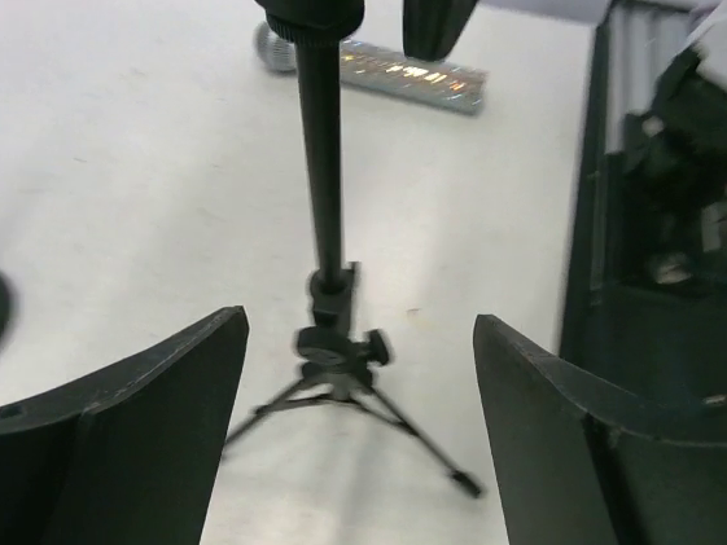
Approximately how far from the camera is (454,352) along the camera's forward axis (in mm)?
366

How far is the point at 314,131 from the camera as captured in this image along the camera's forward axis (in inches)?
5.12

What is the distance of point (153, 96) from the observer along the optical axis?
50.9 centimetres

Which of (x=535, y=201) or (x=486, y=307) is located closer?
(x=486, y=307)

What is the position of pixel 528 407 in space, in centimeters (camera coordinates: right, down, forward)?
(3.1, 2.5, 9.6)

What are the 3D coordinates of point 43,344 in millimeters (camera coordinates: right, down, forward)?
(-231, 52, 370)

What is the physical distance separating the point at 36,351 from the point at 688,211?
0.517 metres

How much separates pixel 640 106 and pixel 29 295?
57.8 centimetres

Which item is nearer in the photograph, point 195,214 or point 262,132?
point 195,214

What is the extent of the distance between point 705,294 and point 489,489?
23.1 cm

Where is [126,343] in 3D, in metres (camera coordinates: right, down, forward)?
(-0.171, 0.051, 0.371)

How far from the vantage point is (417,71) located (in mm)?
479

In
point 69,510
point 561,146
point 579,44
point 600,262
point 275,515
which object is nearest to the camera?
point 69,510

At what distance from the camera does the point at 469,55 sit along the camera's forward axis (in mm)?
543

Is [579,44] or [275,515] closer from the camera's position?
[275,515]

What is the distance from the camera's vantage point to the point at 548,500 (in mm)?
85

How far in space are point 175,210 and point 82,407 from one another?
0.381 m

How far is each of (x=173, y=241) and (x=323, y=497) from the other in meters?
0.233

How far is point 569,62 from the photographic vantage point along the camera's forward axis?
53.7cm

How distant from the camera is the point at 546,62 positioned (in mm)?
536

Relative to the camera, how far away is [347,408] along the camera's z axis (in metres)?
0.345

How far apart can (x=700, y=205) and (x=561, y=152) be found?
124 millimetres

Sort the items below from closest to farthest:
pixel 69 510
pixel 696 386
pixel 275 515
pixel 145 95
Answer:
pixel 69 510
pixel 275 515
pixel 696 386
pixel 145 95
